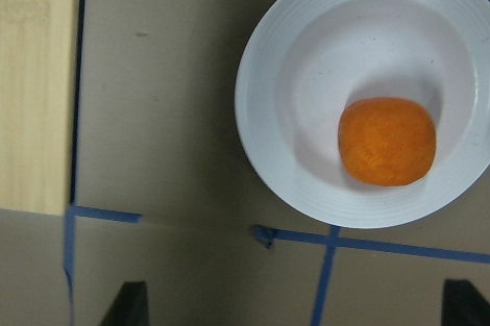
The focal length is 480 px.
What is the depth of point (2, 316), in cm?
46.0
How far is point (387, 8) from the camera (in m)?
0.369
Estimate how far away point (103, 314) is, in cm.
46.4
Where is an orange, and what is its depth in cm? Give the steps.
Location: (386, 133)
Edge pixels: (339, 142), (435, 142)
Apparent size = 435 − 339 = 96 px
True size ≈ 7.2 cm
Distance = focal length × true size ÷ apparent size = 480 × 7.2 ÷ 96 = 36.0 cm
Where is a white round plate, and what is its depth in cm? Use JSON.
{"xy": [378, 24], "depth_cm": 38.2}
